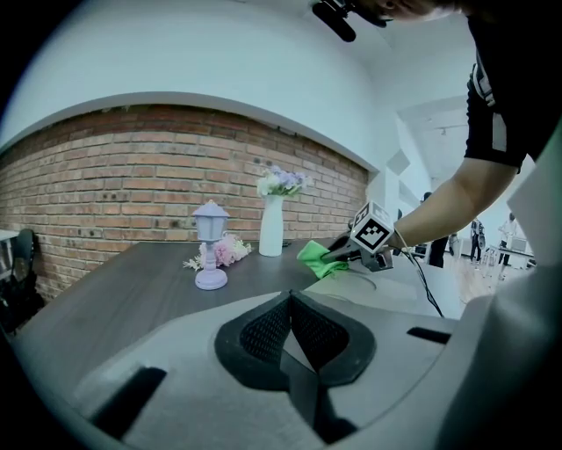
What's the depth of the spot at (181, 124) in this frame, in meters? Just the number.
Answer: 0.458
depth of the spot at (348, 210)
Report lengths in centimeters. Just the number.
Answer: 108.4
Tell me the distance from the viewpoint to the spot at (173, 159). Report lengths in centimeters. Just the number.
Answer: 47.7
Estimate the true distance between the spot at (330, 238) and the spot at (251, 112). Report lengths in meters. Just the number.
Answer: 0.952
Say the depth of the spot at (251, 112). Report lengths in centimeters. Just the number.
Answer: 53.9
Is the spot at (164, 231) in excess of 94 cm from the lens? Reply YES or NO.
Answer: NO
